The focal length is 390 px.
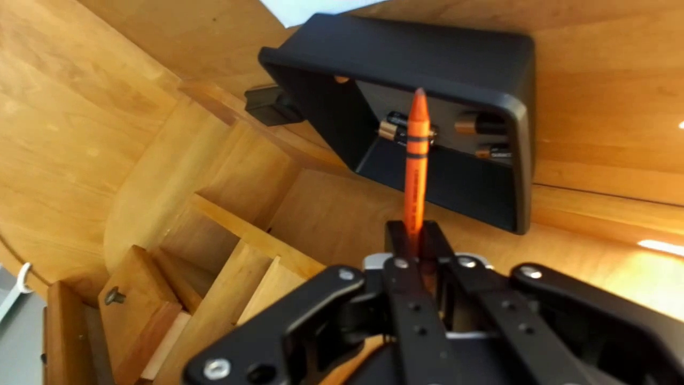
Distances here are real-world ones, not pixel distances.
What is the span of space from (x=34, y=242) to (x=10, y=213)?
0.165ft

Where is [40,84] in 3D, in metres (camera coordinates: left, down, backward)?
(0.412, -0.151, -0.532)

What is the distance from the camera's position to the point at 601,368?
0.332 feet

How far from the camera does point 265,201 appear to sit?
640 millimetres

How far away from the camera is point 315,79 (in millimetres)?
283

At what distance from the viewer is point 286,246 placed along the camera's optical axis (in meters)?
0.346

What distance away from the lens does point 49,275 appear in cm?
58.1

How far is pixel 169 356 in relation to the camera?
38.1 cm

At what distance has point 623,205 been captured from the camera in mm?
283

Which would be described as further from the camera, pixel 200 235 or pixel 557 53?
pixel 200 235

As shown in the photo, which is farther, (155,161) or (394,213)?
(155,161)

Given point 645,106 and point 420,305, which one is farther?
point 645,106

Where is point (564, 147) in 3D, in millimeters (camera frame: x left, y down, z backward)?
(-148, -32, -263)

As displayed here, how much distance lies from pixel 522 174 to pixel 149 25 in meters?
0.473

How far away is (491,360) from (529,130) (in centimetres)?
15.5

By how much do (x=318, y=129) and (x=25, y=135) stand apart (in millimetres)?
464

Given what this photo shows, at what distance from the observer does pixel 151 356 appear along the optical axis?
0.373 metres

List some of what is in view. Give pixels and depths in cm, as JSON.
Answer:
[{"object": "black tray", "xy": [524, 176], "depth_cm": 21.7}, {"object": "orange crayon", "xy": [417, 174], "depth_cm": 14.8}]
